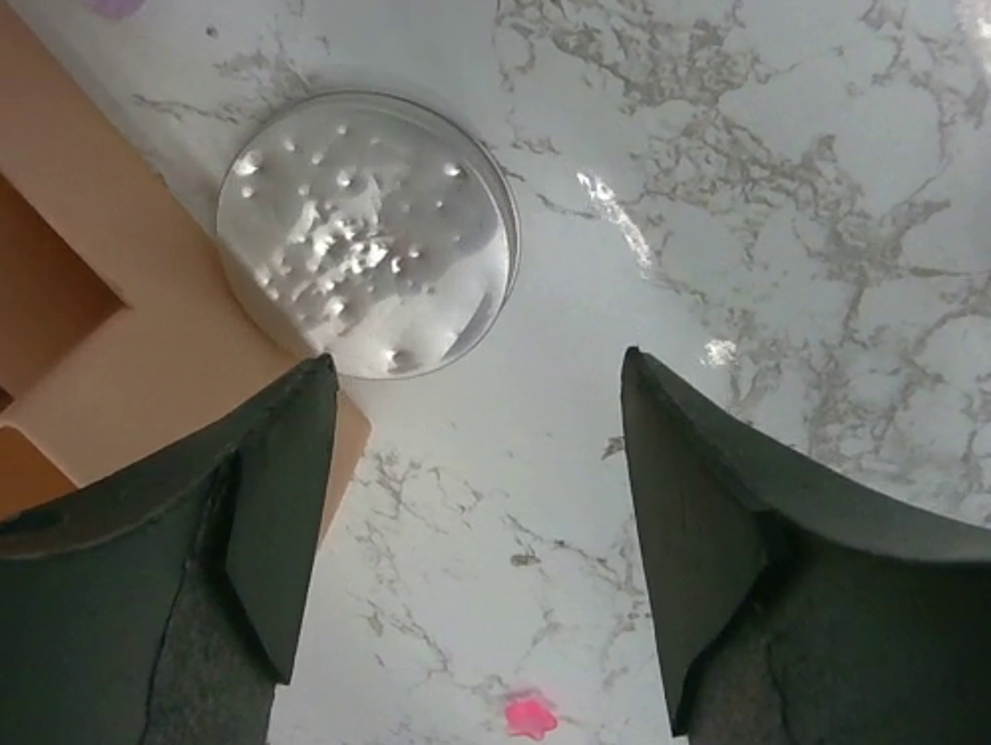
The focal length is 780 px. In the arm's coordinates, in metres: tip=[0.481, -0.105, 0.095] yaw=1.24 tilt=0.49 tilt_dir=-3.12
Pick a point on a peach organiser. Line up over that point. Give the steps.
Peach organiser: pixel (16, 249)
Going straight down, the gripper lands at: (528, 229)
Gap right in the picture: about -0.134 m
Gap up in the picture: about -0.001 m
Picture right, in the arm's axes = (cos(yaw), sin(yaw)) = (cos(1.24), sin(1.24)) = (0.325, 0.946)
Picture up, in the arm's axes = (-sin(yaw), cos(yaw)) = (-0.946, 0.325)
Move = gap right * picture right + gap up * picture up = -0.134 * (0.325, 0.946) + (-0.001) * (-0.946, 0.325) = (-0.043, -0.127) m
Target = tip + move = (0.481, -0.105) + (-0.043, -0.127) = (0.438, -0.232) m
Distance to move = sqrt((-0.043)^2 + (-0.127)^2) = 0.134 m
Already lined up (within 0.02 m)? 0.134 >= 0.02, so no
